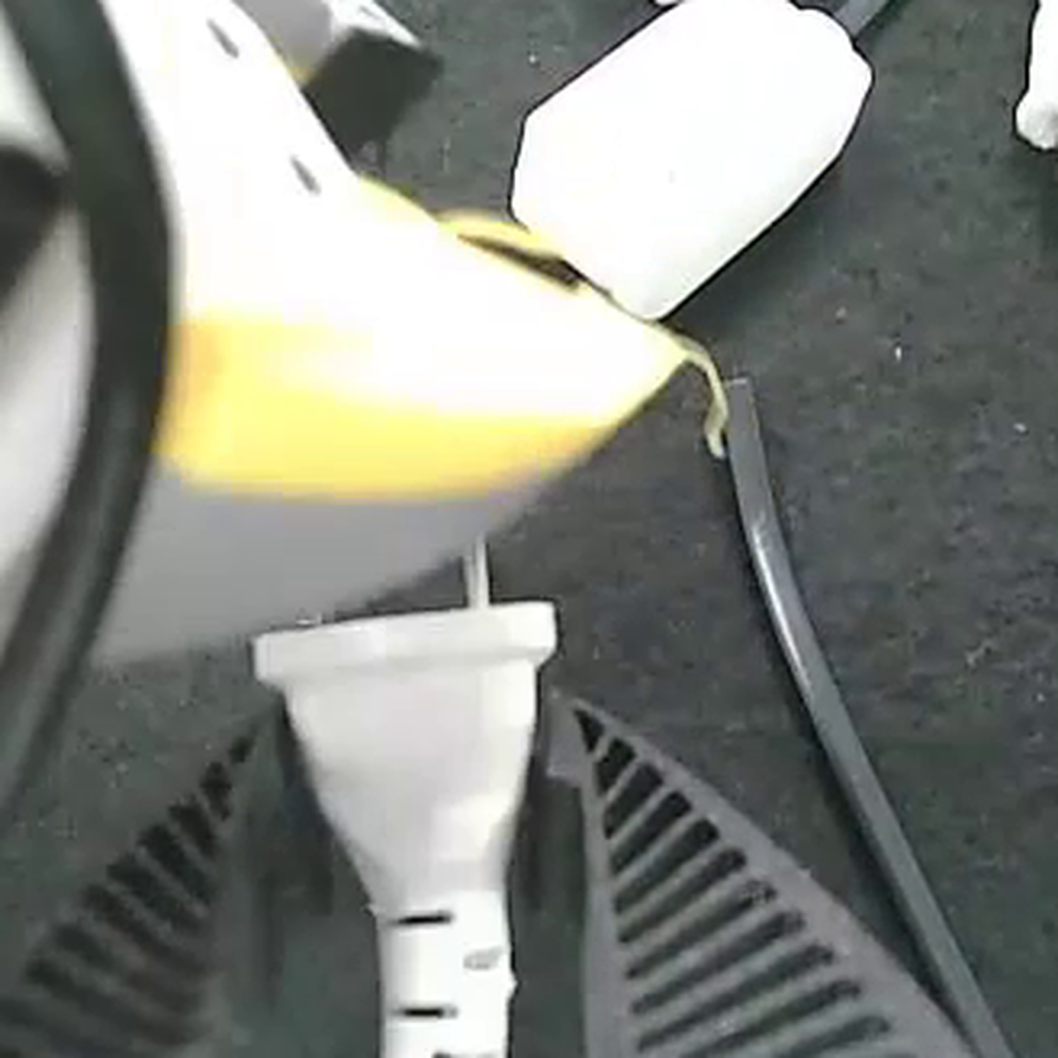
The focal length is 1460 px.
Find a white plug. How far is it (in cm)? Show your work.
Position in the image: (702, 130)
Opposite edges: (561, 246), (826, 16)
Apparent span = sqrt((826 - 561)^2 + (246 - 16)^2) = 351 px
Real span ≈ 5.2 cm
Depth = focal length * real span / apparent span = 1460 * 5.2 / 351 = 21.6 cm
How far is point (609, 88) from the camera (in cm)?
20.3
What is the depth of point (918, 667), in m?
0.20
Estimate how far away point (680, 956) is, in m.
0.10
